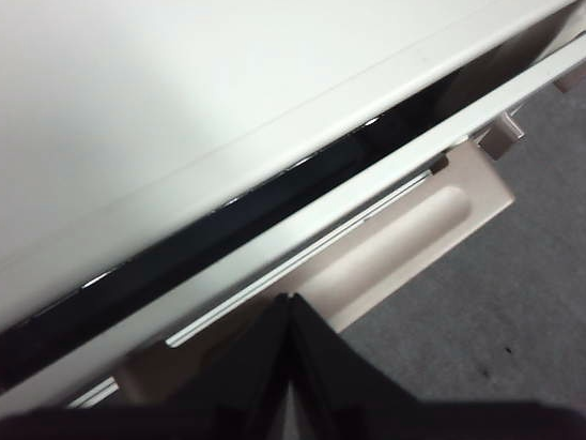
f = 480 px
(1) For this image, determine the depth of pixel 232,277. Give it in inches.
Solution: 4.6 inches
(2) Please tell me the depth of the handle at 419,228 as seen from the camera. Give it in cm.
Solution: 13.9 centimeters
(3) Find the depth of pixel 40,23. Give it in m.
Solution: 0.147 meters
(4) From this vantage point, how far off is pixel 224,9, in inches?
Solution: 6.2 inches
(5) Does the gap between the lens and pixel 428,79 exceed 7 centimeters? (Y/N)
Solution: Y
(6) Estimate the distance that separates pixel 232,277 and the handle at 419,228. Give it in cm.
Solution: 5.6 centimeters
